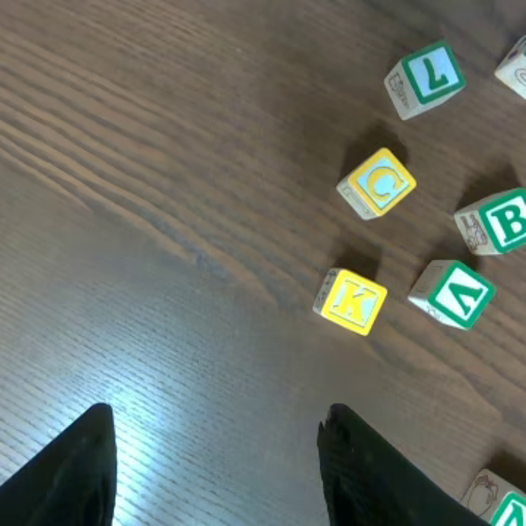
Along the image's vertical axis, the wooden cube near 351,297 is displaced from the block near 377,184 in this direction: down.
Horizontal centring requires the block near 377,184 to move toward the left.
